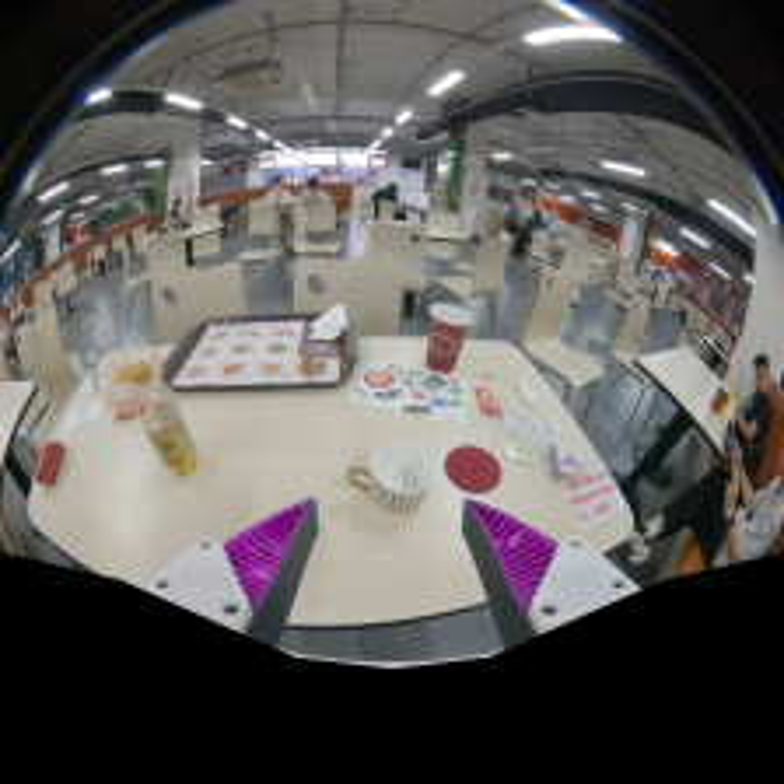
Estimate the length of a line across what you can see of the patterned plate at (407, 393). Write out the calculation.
True size ≈ 20.7 cm
Edges: (357, 378), (463, 402)
Size in pixels = √((463 - 357)² + (402 - 378)²) = 109 px
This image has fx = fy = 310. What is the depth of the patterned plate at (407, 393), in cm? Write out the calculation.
Distance = focal length × true size / size in pixels = 310 × 20.7 / 109 = 58.9 cm
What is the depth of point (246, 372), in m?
0.557
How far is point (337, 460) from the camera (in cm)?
43.1
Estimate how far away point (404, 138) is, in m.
5.645
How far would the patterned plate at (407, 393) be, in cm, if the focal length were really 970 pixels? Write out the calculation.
Distance = focal length × true size / size in pixels = 970 × 20.7 / 109 = 184.2 cm
